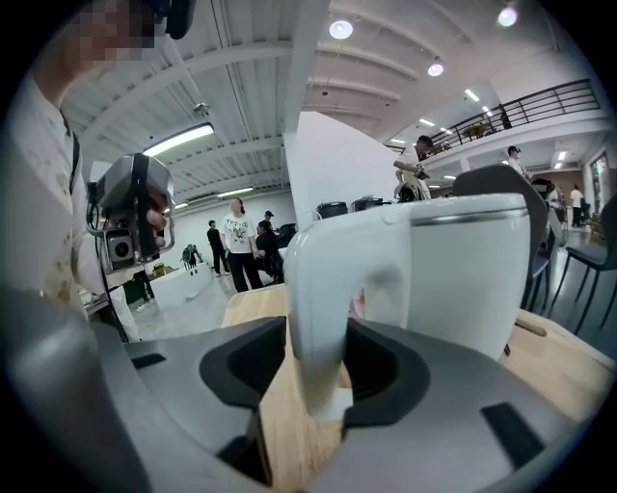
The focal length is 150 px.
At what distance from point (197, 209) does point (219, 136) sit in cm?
353.2

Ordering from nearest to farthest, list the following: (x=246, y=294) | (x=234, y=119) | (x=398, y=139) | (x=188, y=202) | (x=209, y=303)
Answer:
1. (x=246, y=294)
2. (x=234, y=119)
3. (x=209, y=303)
4. (x=188, y=202)
5. (x=398, y=139)

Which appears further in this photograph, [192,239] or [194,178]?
[192,239]

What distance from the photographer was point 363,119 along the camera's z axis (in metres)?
5.17

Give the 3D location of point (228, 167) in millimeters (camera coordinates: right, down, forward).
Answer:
(-2109, -2032, 3195)

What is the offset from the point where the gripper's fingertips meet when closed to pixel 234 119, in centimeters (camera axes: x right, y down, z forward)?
(-119.6, -204.5, 160.8)

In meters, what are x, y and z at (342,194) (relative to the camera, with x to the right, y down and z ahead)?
(0.679, -1.115, 2.990)

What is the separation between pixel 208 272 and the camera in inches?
152.49

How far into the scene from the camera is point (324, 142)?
9.096 feet

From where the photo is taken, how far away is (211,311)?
87.23 inches

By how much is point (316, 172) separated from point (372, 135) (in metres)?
5.79

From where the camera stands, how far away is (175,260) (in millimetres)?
4322

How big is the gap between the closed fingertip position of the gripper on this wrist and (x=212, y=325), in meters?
2.56

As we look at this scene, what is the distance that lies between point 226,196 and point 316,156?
3.60m

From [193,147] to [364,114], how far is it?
6555mm

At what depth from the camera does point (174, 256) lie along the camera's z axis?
4.30 meters

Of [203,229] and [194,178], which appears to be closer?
[194,178]

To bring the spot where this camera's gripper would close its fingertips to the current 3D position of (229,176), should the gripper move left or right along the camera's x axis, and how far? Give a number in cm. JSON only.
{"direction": "left", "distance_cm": 239.2}

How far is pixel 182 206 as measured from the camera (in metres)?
4.17

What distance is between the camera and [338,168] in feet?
9.57

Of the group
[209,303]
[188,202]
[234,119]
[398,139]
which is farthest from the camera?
[398,139]

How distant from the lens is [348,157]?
117.97 inches

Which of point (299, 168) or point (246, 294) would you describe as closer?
point (246, 294)

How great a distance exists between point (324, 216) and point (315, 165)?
1091mm

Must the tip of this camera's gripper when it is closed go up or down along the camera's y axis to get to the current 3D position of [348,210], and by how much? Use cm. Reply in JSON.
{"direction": "up", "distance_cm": 83.1}

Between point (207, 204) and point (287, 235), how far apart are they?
4346 mm

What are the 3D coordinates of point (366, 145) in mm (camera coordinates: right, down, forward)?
(1439, -2588, 3199)
